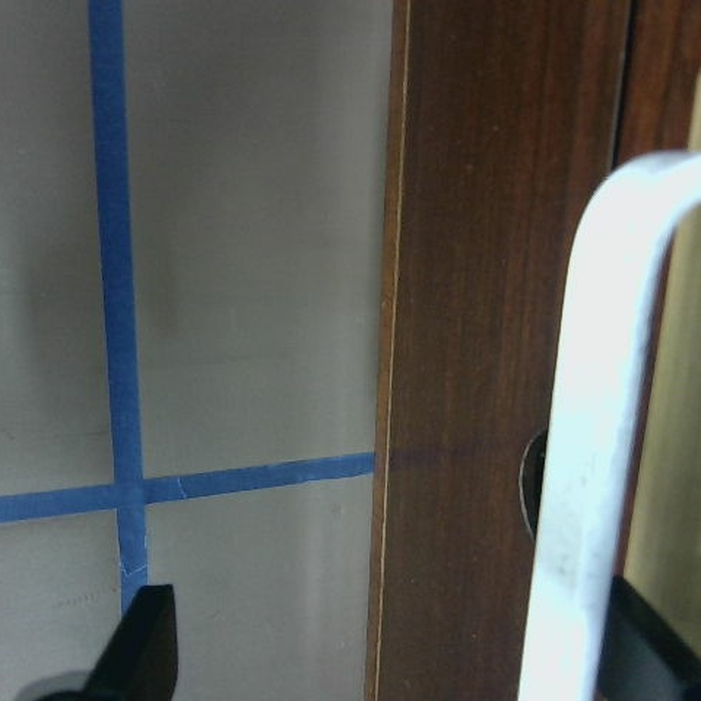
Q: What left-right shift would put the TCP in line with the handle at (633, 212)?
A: Right by 3.6 cm.
